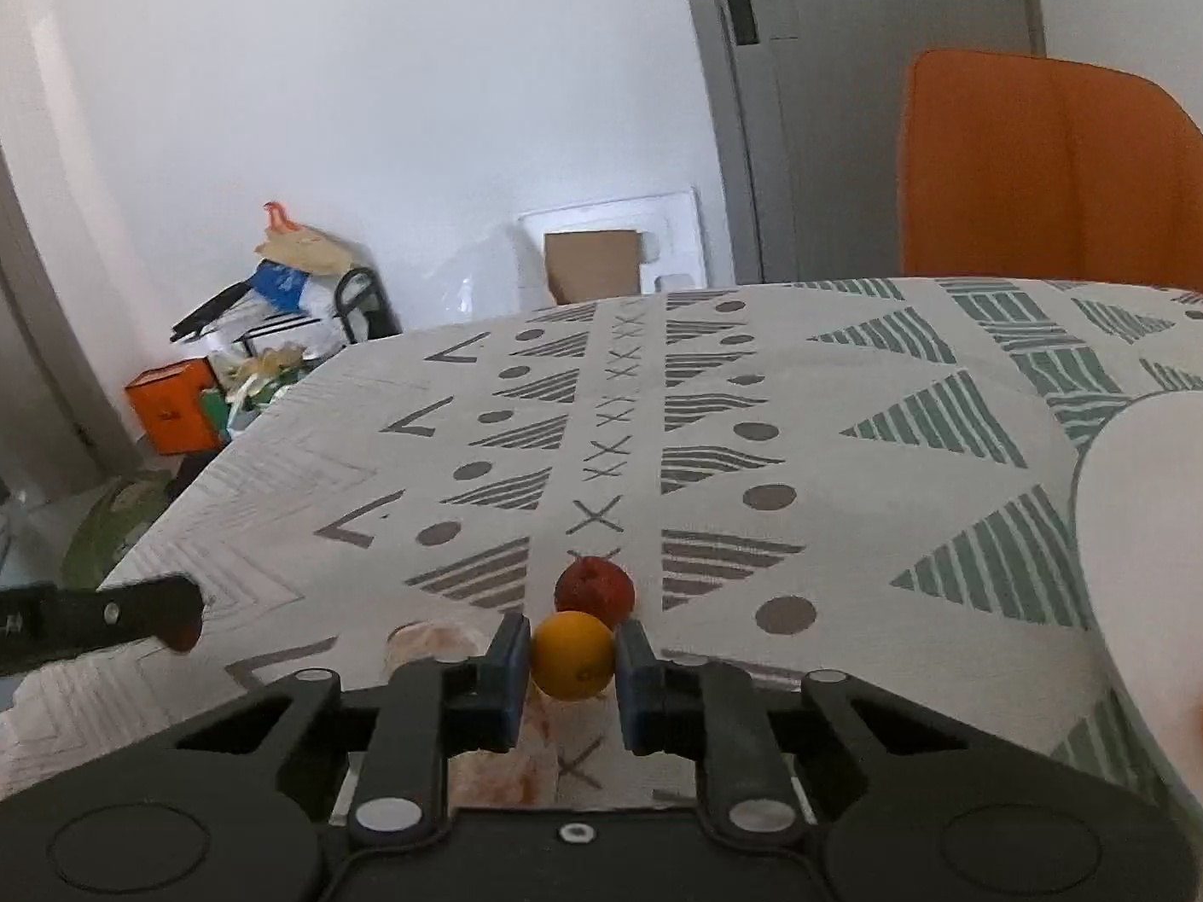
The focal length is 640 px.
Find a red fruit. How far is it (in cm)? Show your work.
Position in the image: (595, 589)
Edges: (559, 577), (634, 602)
Size in pixels = √((634 − 559)² + (602 − 577)²) = 79 px
Physical size ≈ 2.5 cm
Depth = focal length × physical size / size in pixels = 640 × 2.5 / 79 = 20.3 cm
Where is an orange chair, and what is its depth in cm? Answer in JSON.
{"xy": [1053, 171], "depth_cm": 46.5}
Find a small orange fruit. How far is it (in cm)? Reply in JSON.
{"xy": [572, 654], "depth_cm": 12.5}
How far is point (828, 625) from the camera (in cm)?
17.9
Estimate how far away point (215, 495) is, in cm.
33.5
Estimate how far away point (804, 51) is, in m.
1.16
